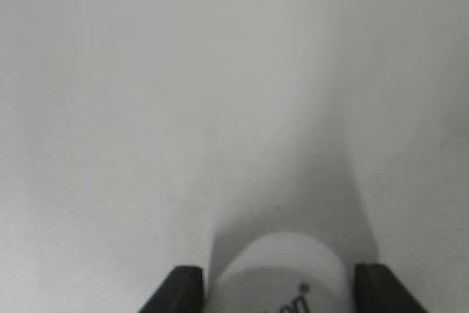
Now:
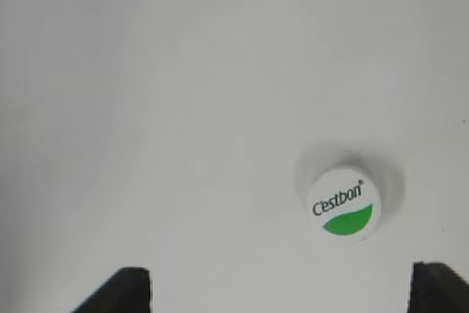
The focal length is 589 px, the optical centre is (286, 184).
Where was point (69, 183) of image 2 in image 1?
out of view
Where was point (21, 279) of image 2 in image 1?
out of view
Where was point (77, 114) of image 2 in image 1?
out of view
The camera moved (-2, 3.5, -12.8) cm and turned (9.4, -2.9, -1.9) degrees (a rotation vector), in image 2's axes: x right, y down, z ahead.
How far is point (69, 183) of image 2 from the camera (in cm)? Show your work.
Same point in image 1: out of view, so can't triangulate
Depth ≈ 26.9 cm
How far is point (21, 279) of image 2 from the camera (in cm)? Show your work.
Same point in image 1: out of view, so can't triangulate
Depth ≈ 27.8 cm
